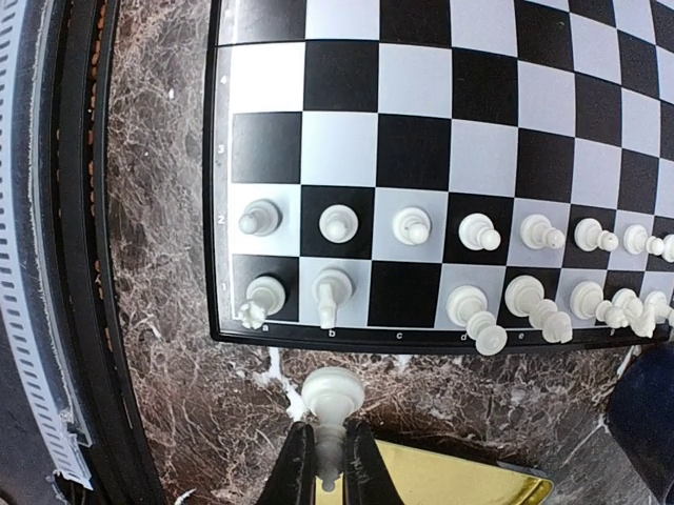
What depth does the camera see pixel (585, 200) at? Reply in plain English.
The photo places pixel (585, 200) at a depth of 142 millimeters.
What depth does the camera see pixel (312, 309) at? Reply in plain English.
The photo places pixel (312, 309) at a depth of 164 millimeters.
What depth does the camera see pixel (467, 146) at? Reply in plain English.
The photo places pixel (467, 146) at a depth of 142 millimeters.
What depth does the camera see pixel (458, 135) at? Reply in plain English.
The photo places pixel (458, 135) at a depth of 141 millimeters.
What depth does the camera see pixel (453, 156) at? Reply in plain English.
The photo places pixel (453, 156) at a depth of 143 millimeters.
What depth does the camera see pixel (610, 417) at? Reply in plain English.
The photo places pixel (610, 417) at a depth of 178 millimeters.
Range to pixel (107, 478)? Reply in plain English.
As far as I can tell, pixel (107, 478) is 234 millimeters from the camera.
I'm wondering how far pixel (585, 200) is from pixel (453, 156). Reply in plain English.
Taking depth into account, pixel (453, 156) and pixel (585, 200) are 72 millimeters apart.
